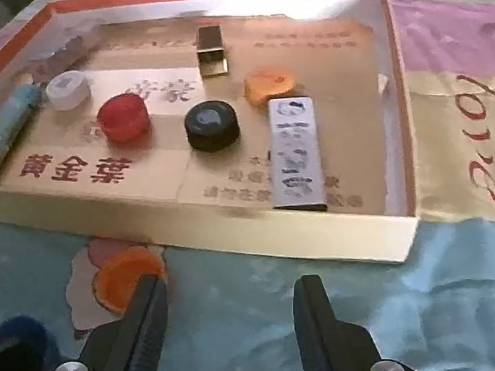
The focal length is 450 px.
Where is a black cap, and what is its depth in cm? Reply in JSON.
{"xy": [211, 121], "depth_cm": 24.2}
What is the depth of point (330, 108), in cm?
25.4
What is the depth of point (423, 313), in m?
0.16
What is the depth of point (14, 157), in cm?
26.9
